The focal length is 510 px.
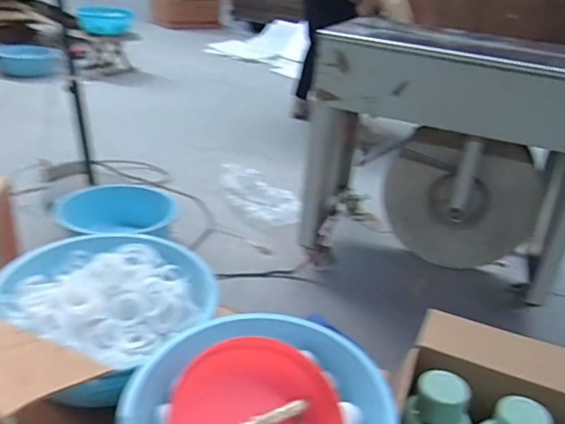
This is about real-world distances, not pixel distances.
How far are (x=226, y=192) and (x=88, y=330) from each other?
4.069 feet

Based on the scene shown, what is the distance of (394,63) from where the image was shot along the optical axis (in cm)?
130.4

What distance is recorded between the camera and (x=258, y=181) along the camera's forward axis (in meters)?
2.029

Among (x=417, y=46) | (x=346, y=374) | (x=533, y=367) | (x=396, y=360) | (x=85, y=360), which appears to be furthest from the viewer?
(x=396, y=360)

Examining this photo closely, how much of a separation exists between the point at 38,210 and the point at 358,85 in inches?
46.64

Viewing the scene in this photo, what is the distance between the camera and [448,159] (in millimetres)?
1500

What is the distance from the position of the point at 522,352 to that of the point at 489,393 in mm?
227

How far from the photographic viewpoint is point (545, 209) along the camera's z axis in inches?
60.52

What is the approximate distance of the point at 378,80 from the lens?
53.58 inches

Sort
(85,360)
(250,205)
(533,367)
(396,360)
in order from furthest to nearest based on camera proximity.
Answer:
(250,205)
(396,360)
(533,367)
(85,360)

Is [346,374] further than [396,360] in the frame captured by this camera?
No

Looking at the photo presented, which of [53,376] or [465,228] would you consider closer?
[53,376]

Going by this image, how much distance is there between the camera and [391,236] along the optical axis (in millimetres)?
1817

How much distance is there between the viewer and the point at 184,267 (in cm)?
100.5

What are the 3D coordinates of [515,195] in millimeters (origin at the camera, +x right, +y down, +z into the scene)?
(713, -51, 1509)

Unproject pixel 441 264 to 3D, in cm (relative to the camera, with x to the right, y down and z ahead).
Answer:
(56.8, 18.7, 176.7)

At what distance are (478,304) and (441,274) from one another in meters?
0.174

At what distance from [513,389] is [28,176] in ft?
6.151

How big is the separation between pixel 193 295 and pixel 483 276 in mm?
1161

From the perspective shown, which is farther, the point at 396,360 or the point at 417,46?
the point at 396,360

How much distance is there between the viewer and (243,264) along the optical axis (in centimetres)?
170.0

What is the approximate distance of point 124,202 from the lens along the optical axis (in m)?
1.728

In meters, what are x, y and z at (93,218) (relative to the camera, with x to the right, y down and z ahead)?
(-0.605, 0.024, 1.669)
